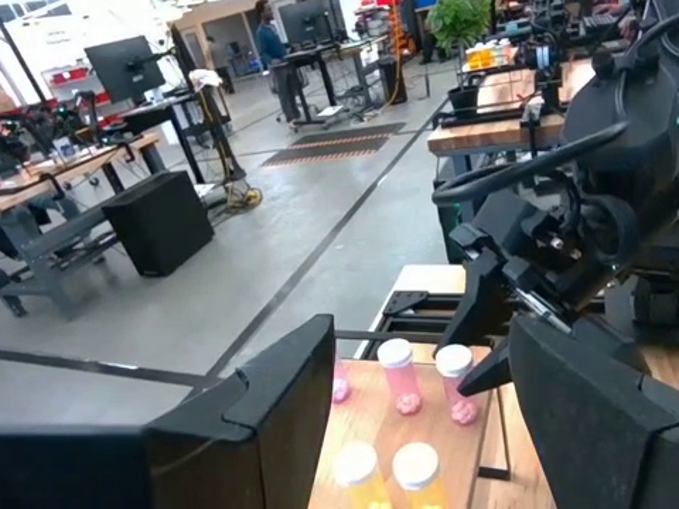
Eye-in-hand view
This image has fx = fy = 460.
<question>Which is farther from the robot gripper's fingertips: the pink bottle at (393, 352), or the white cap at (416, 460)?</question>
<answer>pink bottle</answer>
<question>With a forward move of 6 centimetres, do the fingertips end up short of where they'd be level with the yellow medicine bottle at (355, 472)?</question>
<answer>Yes.</answer>
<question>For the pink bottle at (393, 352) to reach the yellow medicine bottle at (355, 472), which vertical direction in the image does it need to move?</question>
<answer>down</answer>
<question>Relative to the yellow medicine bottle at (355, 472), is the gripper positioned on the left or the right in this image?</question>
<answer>right</answer>
